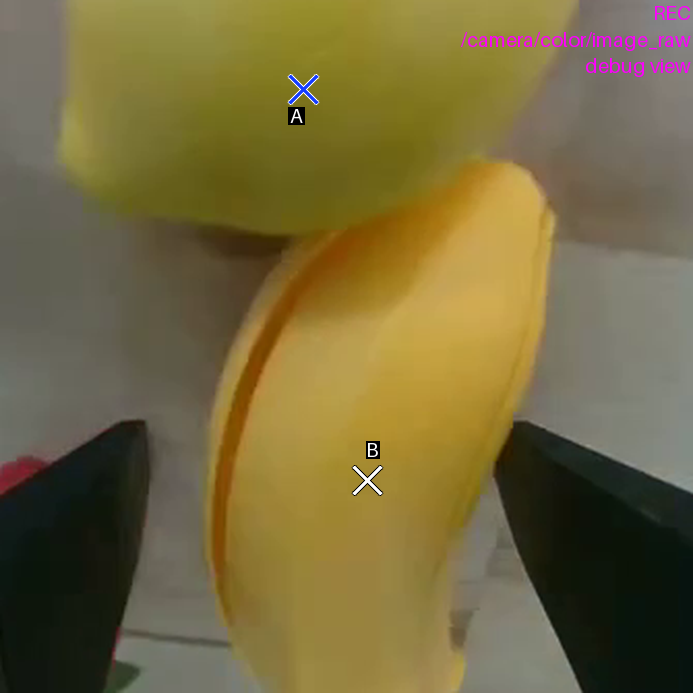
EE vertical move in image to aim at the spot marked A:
up
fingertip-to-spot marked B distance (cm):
3
